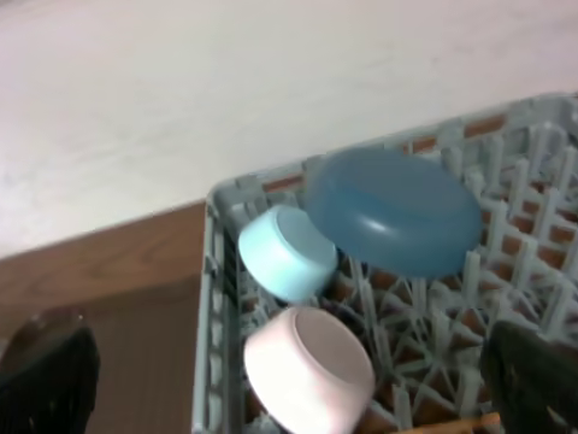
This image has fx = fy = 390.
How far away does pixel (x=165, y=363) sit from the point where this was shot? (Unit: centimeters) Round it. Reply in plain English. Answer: 47 cm from the camera.
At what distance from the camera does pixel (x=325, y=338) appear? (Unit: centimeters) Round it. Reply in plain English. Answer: Depth: 34 cm.
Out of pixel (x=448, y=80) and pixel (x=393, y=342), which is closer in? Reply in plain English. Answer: Pixel (x=393, y=342) is in front.
